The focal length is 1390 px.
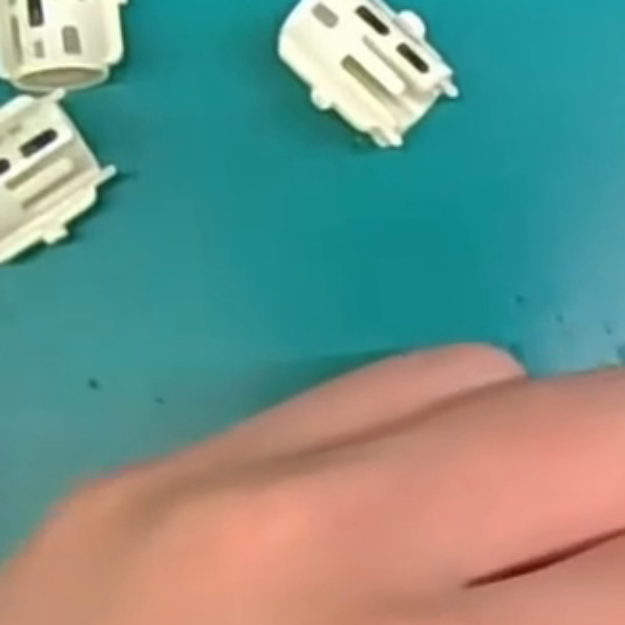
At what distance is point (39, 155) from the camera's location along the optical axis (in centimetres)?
18.9

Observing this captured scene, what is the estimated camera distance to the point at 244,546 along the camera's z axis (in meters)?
0.131

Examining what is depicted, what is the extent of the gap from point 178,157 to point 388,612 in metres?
0.096

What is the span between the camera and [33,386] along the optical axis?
7.86 inches

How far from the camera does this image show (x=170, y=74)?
0.201 meters

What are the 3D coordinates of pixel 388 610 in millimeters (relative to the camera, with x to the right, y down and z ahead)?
(7, 27, 125)

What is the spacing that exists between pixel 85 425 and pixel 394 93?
0.064m

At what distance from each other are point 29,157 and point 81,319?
1.02 inches

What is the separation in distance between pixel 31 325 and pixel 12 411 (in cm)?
1.3

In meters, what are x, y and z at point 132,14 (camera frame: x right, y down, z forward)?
(-0.026, -0.043, 0.197)

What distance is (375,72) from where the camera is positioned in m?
0.187

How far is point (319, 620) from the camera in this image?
0.125 m

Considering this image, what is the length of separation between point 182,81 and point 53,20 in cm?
2.2

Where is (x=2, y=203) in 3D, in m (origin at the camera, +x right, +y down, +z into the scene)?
(-0.042, -0.015, 0.188)

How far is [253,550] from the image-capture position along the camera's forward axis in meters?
0.130

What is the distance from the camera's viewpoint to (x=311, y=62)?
0.190 m

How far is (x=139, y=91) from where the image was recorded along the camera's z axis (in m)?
0.200
